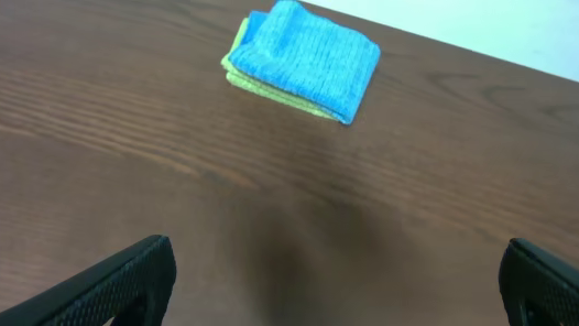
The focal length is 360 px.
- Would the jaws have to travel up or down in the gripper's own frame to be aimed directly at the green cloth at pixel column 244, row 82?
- It's down in the gripper's frame.
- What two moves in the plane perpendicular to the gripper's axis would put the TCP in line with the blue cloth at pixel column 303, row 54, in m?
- The gripper should go 0.037 metres to the left and 0.036 metres down.
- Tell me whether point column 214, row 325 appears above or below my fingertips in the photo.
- Point column 214, row 325 appears below the fingertips in the photo.
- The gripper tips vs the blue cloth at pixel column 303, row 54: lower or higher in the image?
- In the image, the gripper tips appear lower than the blue cloth at pixel column 303, row 54.
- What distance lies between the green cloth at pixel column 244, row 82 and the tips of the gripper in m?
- Distance from the fingertips to the green cloth at pixel column 244, row 82: 0.360 metres.
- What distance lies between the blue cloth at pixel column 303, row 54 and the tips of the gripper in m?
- Distance from the fingertips to the blue cloth at pixel column 303, row 54: 0.353 metres.
